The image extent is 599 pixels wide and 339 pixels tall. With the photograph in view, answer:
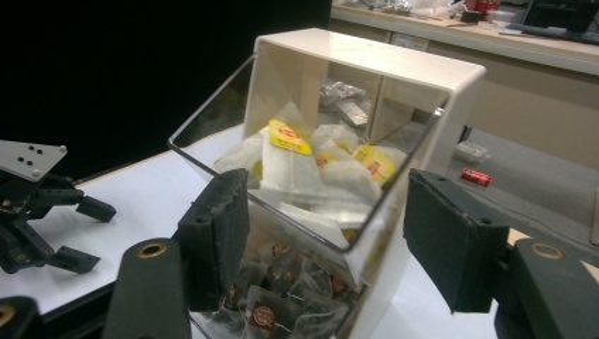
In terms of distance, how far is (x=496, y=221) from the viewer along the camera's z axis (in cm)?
6.7

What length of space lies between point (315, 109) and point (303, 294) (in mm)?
161

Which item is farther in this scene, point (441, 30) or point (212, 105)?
point (441, 30)

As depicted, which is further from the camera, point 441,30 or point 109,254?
point 441,30

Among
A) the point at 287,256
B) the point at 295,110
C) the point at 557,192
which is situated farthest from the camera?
the point at 557,192

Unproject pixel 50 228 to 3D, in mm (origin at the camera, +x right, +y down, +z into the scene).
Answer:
(-310, 73, 379)

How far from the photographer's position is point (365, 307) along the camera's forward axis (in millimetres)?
203

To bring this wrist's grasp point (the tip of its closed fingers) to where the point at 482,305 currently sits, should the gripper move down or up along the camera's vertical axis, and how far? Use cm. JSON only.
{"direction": "down", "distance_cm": 2.6}

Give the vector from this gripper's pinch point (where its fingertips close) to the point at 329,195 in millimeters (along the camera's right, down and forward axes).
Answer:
(10, 10, 76)

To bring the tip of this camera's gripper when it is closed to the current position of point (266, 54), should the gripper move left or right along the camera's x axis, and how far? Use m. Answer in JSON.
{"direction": "left", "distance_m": 0.032}

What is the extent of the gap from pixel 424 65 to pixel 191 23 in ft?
3.052

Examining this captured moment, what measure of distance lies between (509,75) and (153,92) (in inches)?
53.59

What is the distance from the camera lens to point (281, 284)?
27.3cm

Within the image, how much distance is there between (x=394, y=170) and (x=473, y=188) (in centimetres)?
159.0

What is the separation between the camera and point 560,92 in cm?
118.0

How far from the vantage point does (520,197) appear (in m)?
1.546

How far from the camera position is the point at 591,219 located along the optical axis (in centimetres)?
144.3

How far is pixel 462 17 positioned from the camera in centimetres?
144.7

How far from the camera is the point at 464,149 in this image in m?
1.812

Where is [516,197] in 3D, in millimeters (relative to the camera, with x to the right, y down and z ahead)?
(1101, 141, 1544)

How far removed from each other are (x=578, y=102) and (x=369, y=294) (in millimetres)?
1437

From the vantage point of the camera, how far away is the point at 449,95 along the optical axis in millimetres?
149

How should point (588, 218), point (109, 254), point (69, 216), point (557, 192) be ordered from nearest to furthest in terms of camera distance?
1. point (109, 254)
2. point (69, 216)
3. point (588, 218)
4. point (557, 192)

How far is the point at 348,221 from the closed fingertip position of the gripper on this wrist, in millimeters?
63

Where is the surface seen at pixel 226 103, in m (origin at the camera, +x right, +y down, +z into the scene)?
(-0.049, -0.045, 0.210)

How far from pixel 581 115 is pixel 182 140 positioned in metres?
1.525

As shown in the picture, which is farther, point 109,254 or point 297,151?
point 109,254
